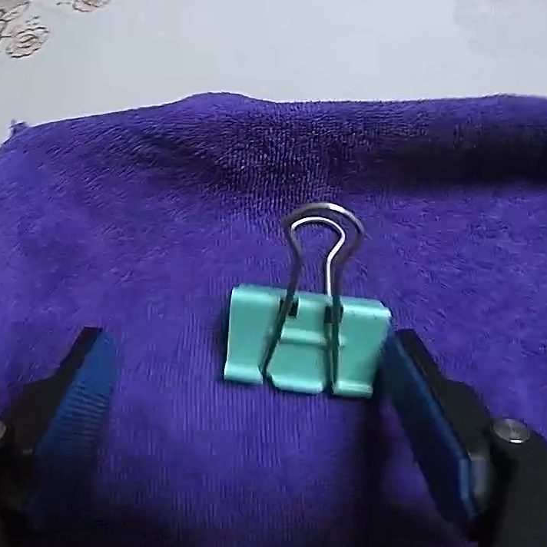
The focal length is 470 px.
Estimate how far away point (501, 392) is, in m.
0.120
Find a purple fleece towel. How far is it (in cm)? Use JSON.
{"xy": [254, 532], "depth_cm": 10.6}
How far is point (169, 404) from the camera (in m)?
0.125
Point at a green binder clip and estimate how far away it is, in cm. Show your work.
Pixel: (309, 344)
Edges: (233, 290), (381, 304)
Apparent size = √((381 - 233)² + (304 - 290)²) = 149 px
Physical size ≈ 3.8 cm
Distance from the camera = focal length · physical size / apparent size = 470 · 3.8 / 149 = 12.0 cm
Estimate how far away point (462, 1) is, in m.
0.221
